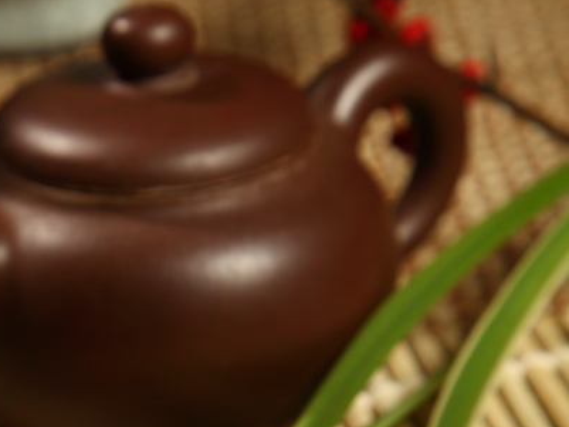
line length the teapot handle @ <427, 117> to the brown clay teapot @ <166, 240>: 86 mm
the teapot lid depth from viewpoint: 419 mm
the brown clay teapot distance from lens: 417 mm
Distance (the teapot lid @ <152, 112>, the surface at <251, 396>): 65 mm
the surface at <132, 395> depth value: 425 mm
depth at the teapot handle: 465 mm
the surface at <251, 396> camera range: 432 mm
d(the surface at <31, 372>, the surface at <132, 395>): 23 mm
